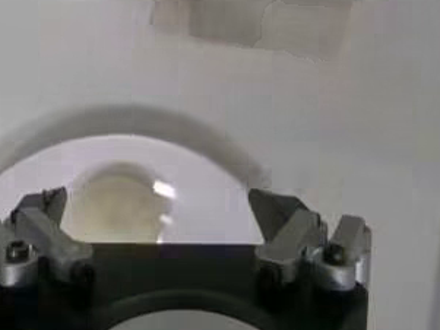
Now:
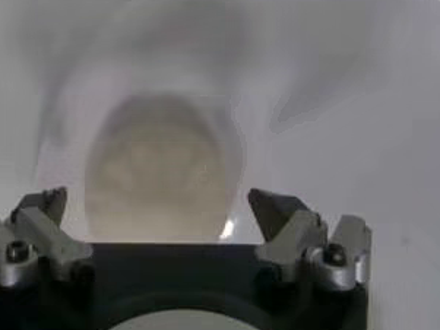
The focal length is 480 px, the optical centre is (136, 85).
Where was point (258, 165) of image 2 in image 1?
hidden
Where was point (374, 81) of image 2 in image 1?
[162, 225]
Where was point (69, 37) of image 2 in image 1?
out of view
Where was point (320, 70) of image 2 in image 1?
[126, 216]
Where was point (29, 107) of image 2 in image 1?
out of view
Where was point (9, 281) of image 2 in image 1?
on the gripper
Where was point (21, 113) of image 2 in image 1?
out of view
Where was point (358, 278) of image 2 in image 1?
on the gripper
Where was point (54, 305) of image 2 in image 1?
on the gripper
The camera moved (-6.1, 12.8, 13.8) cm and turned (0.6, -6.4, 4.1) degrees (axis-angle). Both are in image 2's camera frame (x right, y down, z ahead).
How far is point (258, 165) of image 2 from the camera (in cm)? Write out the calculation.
Match in image 1: hidden, so can't triangulate
Estimated depth: about 28.1 cm
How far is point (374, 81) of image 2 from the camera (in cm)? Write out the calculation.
Match in image 1: (162, 225)
Lens distortion: small
Without the rotation = (162, 225) rotated by (-0.6, 6.4, -4.1) degrees = (227, 228)
Disparity in x = 227 - 374 = -147 px
Pixels from centre = 227 - 136 = 91 px
Depth = (focal length * move right - pixels from centre * move ahead) / disparity = (480 * (-6.1) - 91 * 13.8) / (-147) = (-2928 - 1255.8) / (-147) = -4183.8 / (-147) = 28.5 cm
